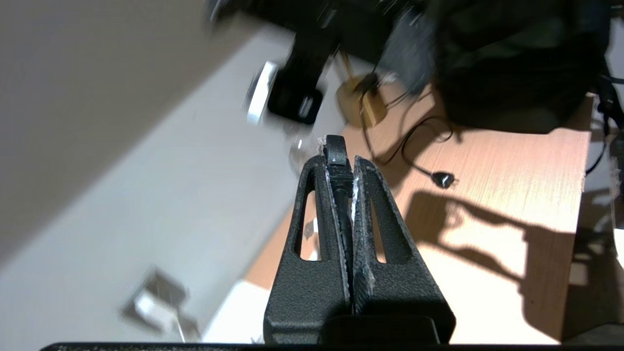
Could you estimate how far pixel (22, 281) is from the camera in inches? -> 16.8 inches.
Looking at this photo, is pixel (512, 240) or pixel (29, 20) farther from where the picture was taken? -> Pixel (512, 240).
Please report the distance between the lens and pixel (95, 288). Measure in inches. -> 19.2 inches.
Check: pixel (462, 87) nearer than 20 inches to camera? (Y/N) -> N.
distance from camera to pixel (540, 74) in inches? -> 22.7 inches.
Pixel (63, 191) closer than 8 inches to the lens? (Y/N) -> N.
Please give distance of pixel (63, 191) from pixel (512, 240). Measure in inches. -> 26.7 inches.
